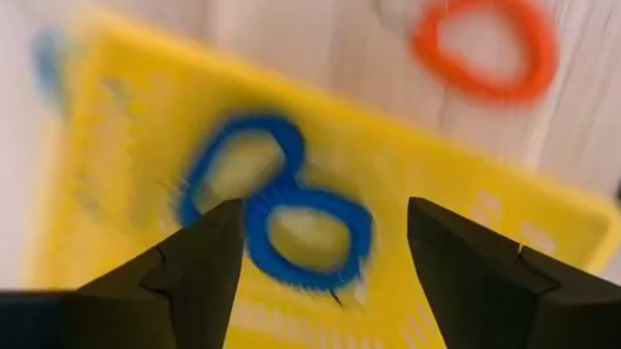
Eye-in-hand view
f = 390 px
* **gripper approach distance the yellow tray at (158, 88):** 5.2 centimeters
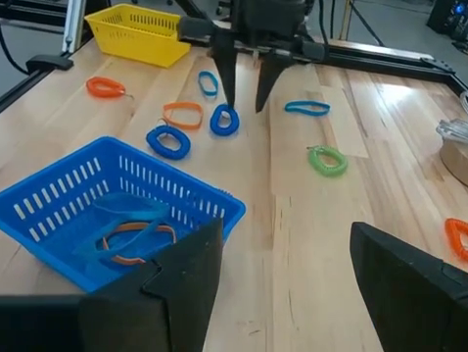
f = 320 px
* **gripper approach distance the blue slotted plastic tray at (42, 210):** 13.1 centimeters
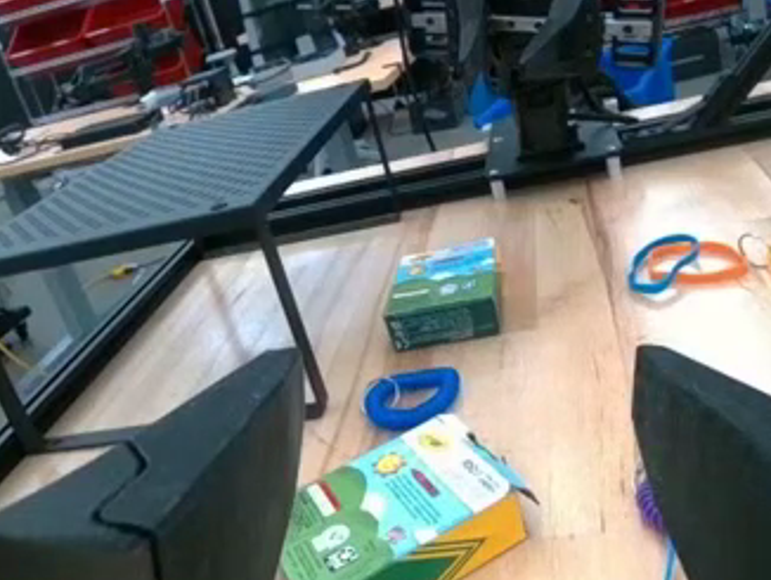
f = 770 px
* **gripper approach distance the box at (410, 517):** 16.4 centimeters
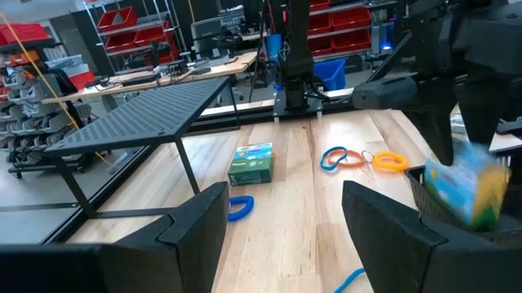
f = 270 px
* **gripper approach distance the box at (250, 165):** 32.0 centimeters
